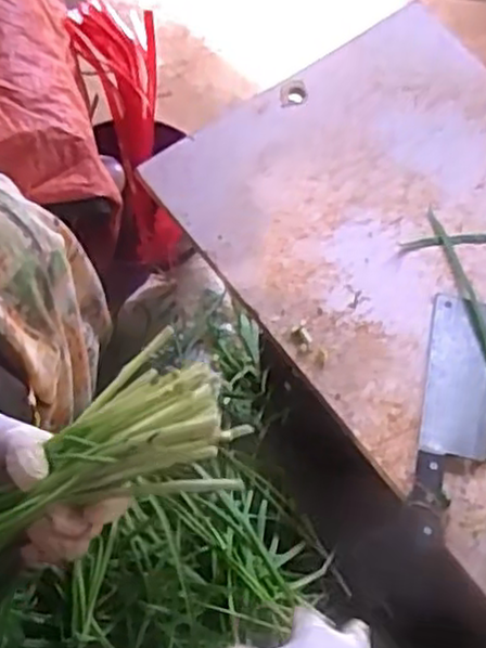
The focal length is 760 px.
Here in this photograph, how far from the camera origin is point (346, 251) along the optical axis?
844mm

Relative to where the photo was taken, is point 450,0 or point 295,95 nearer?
point 295,95

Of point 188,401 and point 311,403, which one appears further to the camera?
point 311,403

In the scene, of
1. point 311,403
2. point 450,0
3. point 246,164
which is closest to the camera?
point 246,164

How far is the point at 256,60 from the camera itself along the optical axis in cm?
164.9

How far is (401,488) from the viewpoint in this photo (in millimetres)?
747

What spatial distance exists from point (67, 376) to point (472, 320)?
429 millimetres

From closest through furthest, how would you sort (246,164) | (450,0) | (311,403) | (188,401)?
(188,401) < (246,164) < (311,403) < (450,0)

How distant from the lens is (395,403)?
778 mm

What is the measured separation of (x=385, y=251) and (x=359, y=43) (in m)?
0.27

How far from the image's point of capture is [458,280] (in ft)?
2.81

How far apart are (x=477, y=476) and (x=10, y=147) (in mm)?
529

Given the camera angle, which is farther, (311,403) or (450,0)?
(450,0)

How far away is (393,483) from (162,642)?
0.27 m

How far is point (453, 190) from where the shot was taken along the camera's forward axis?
905 millimetres

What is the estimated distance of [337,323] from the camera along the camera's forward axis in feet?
2.65

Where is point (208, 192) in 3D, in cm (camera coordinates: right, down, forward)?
(-4.0, -13.3, 84.1)

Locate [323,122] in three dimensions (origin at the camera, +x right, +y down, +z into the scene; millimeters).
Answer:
(82, -212, 908)

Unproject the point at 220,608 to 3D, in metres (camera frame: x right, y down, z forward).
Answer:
(-0.019, 0.260, 0.668)

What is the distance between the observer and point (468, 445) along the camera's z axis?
30.49 inches

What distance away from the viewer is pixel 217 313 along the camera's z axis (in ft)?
3.53

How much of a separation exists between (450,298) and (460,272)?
34 mm

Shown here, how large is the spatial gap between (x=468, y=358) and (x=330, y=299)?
0.494 ft
